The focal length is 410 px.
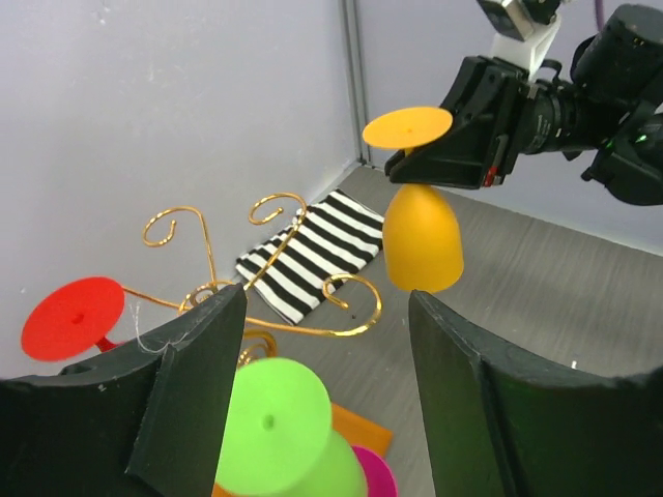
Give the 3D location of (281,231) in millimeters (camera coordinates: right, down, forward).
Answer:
(-104, -39, 840)

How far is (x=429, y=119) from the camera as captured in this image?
1.112 feet

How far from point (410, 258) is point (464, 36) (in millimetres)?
503

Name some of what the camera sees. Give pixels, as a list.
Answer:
- green glass (271, 419)

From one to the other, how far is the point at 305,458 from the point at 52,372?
51.2 centimetres

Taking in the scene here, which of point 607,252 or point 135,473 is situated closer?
point 135,473

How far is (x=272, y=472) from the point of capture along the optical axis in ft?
0.669

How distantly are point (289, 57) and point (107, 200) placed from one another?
0.394m

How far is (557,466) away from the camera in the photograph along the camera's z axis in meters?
0.059

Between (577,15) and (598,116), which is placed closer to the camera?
(598,116)

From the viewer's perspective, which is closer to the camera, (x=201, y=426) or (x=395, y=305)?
(x=201, y=426)

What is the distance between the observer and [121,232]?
0.574 metres

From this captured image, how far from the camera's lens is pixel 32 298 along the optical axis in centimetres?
50.8

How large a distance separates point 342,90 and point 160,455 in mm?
874

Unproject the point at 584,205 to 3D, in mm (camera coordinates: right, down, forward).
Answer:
(475, -84, 754)

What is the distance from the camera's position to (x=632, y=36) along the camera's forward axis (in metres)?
0.288

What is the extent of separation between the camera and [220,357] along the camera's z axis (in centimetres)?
11.9

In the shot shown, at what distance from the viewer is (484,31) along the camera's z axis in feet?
2.178
